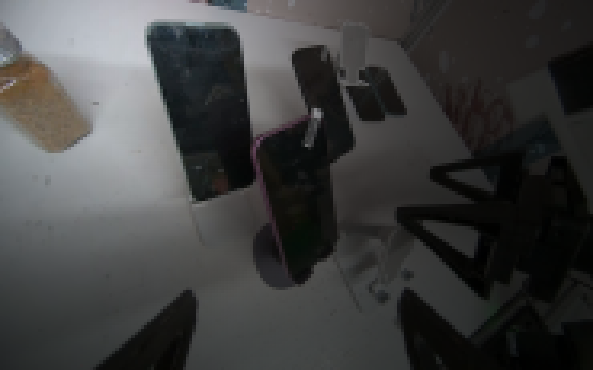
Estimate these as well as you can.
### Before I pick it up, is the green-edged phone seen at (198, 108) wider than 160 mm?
No.

